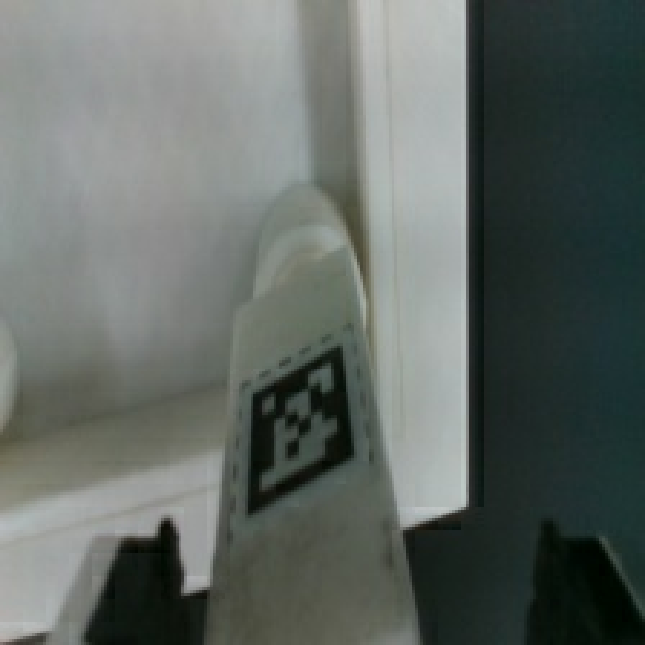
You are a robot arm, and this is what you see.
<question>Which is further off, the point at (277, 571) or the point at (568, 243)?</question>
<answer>The point at (568, 243)</answer>
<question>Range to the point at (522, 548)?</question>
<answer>7.4 inches</answer>
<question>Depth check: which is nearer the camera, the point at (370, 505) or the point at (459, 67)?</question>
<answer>The point at (370, 505)</answer>
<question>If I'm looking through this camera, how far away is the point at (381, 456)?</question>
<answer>3.0 inches</answer>
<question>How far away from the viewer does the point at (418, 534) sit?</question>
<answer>7.2 inches</answer>
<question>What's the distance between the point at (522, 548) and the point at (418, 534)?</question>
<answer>1.7 inches</answer>
